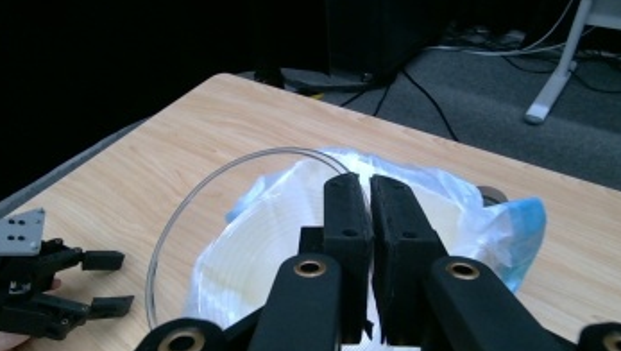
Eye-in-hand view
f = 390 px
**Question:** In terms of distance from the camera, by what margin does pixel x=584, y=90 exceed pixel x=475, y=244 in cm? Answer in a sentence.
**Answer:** The front-to-back separation from pixel x=475, y=244 back to pixel x=584, y=90 is 132.4 cm.

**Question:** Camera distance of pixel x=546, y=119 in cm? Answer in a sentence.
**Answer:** The z-distance from the camera to pixel x=546, y=119 is 147.4 cm.

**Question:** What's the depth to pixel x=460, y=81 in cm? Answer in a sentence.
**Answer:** Looking through the camera, pixel x=460, y=81 is about 173.0 cm away.

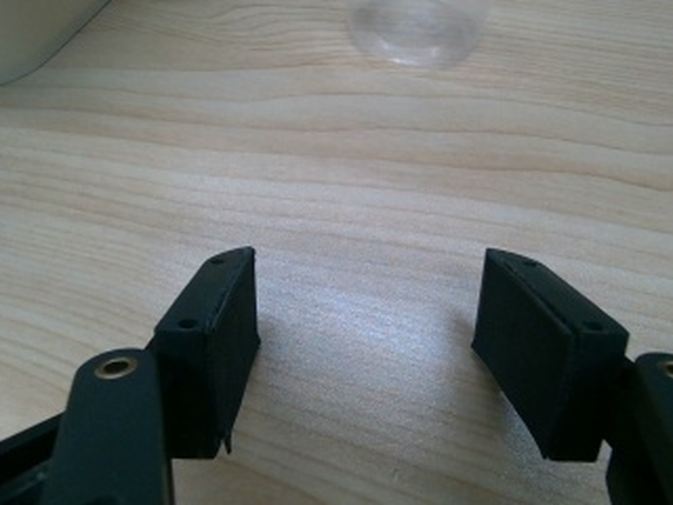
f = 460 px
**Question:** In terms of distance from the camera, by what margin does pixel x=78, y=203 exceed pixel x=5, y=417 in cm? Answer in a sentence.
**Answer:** The front-to-back separation from pixel x=5, y=417 back to pixel x=78, y=203 is 3.0 cm.

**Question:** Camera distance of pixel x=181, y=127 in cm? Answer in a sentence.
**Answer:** The z-distance from the camera to pixel x=181, y=127 is 14.5 cm.

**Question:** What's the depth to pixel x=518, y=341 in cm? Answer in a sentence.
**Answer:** Looking through the camera, pixel x=518, y=341 is about 7.8 cm away.

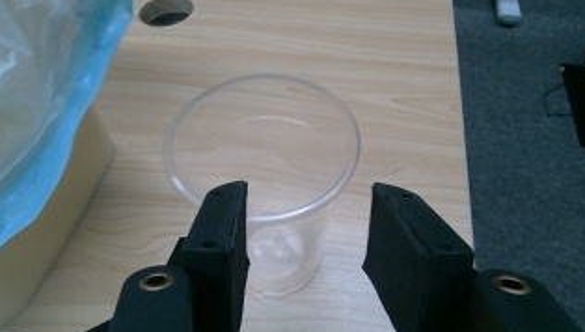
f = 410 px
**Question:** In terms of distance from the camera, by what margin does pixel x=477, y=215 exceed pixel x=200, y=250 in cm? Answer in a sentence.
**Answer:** The front-to-back separation from pixel x=200, y=250 back to pixel x=477, y=215 is 88.3 cm.

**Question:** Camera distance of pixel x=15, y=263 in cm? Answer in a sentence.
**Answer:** The z-distance from the camera to pixel x=15, y=263 is 19.0 cm.

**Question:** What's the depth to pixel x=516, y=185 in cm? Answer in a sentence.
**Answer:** Looking through the camera, pixel x=516, y=185 is about 100.2 cm away.

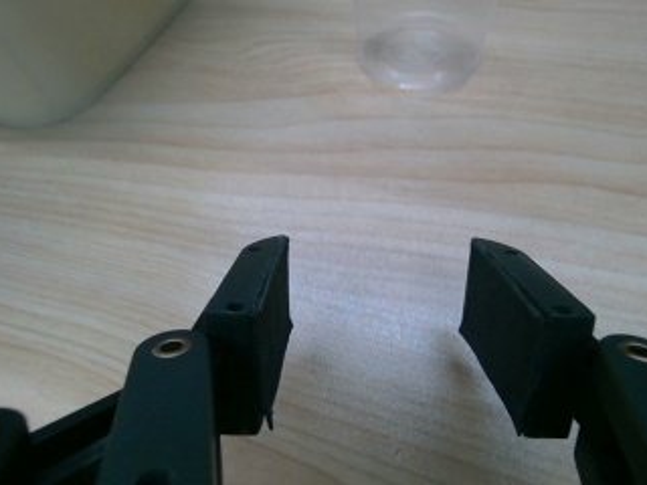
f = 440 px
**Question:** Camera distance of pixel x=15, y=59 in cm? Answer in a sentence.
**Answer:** The z-distance from the camera to pixel x=15, y=59 is 15.5 cm.

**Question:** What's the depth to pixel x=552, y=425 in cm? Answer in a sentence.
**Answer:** Looking through the camera, pixel x=552, y=425 is about 7.1 cm away.

